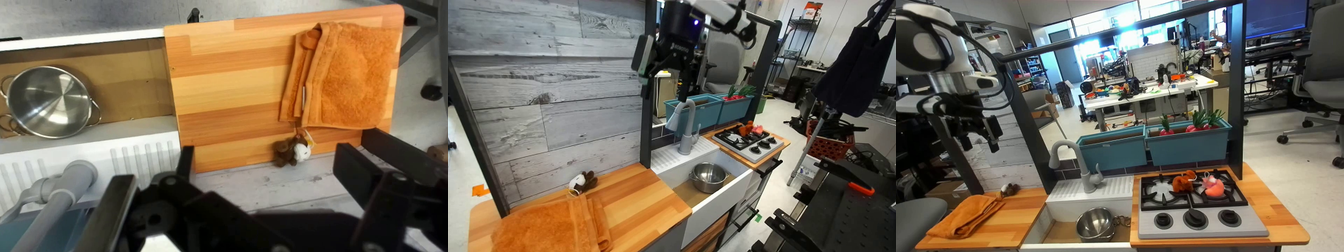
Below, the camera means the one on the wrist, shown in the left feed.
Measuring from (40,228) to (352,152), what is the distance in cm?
30.8

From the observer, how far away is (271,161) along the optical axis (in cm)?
46.4

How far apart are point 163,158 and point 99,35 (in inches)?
8.44

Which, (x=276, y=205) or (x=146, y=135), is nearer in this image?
(x=276, y=205)

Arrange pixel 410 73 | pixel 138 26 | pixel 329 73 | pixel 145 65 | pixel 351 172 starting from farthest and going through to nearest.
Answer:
pixel 410 73, pixel 138 26, pixel 145 65, pixel 329 73, pixel 351 172

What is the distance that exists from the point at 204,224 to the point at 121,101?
0.452 meters

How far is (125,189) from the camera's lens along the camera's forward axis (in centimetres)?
10.5

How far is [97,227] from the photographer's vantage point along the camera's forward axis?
0.086 metres

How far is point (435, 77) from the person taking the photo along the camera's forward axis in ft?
3.623

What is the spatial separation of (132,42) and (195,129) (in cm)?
19.3

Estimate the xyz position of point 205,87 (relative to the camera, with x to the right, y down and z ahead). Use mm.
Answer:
(-28, -62, 407)

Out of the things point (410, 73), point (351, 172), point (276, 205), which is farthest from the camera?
point (410, 73)

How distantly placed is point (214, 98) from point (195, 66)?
0.059 m

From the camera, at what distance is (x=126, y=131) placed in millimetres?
441

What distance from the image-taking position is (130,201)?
0.326ft

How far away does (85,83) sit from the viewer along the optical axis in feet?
1.441

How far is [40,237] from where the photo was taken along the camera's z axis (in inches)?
10.32

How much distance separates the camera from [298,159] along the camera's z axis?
17.06 inches

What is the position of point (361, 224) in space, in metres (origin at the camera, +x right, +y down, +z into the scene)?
(0.042, 0.030, 0.078)

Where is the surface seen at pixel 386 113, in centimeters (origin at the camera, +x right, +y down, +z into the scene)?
(30.1, -2.4, 47.3)

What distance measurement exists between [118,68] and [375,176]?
452mm

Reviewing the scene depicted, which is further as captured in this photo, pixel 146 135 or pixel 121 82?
pixel 121 82

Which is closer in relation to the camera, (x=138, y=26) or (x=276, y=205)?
(x=276, y=205)
